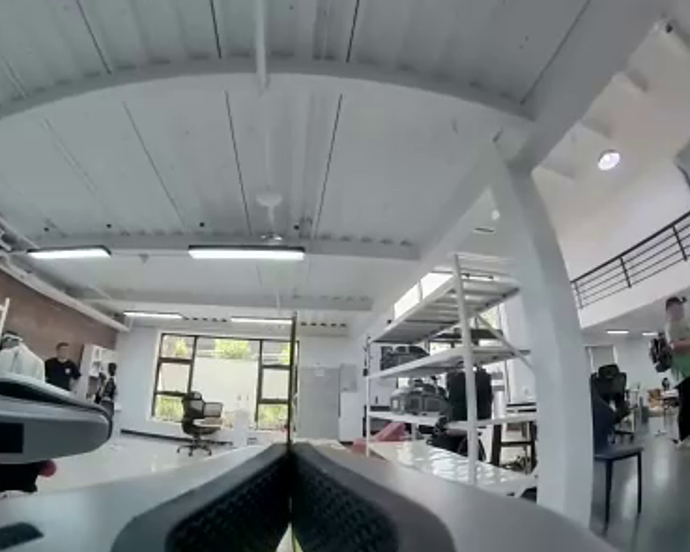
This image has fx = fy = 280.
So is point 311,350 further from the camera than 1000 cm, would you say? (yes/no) no
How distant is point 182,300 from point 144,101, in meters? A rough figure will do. 3.59 m
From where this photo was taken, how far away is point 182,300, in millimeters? 4322 mm
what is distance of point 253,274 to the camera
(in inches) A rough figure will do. 155 in
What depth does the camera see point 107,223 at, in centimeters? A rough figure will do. 252 cm
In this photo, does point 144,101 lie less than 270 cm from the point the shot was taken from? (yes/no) yes
